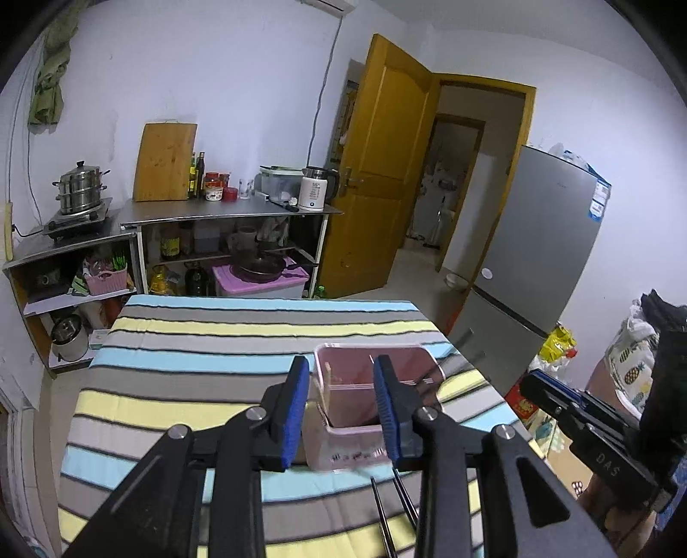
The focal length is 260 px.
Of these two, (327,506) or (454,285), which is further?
(454,285)

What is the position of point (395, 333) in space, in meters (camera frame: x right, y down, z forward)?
(0.124, 0.087, 0.581)

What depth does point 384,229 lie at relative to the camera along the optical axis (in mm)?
2011

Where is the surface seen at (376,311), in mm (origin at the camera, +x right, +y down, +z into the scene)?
(93, 41, 666)

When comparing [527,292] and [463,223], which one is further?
[463,223]

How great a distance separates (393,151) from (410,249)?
216.4 cm

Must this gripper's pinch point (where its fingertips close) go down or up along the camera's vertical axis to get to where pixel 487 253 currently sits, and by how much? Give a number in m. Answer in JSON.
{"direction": "up", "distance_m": 0.239}

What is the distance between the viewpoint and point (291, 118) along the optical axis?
4.596ft

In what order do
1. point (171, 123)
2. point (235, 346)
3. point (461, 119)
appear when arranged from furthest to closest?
1. point (461, 119)
2. point (171, 123)
3. point (235, 346)

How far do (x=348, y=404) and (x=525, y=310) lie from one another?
3.731ft

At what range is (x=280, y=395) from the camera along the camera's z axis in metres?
0.09

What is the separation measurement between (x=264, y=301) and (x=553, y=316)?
3.917ft

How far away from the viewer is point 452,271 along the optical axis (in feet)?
10.00

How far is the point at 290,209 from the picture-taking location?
1.31 metres

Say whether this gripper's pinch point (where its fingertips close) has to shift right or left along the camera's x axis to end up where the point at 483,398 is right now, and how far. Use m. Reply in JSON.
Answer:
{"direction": "right", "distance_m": 0.278}

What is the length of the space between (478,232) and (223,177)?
264.5 cm

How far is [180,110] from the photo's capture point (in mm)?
969

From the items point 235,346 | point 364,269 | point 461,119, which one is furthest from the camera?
point 461,119

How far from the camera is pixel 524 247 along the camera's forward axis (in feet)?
3.20

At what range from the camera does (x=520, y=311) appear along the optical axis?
1.04m

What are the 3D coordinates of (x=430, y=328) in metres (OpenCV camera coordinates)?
(0.228, 0.083, 0.636)

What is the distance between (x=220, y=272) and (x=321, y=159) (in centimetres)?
105.8

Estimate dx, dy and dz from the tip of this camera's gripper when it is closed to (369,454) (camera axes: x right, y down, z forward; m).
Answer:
(0.036, 0.161, 0.150)

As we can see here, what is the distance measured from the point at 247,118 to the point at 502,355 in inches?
75.63

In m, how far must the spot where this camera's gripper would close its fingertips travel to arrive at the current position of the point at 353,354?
0.18

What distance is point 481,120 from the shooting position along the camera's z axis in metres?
2.22

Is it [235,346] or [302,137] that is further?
[302,137]
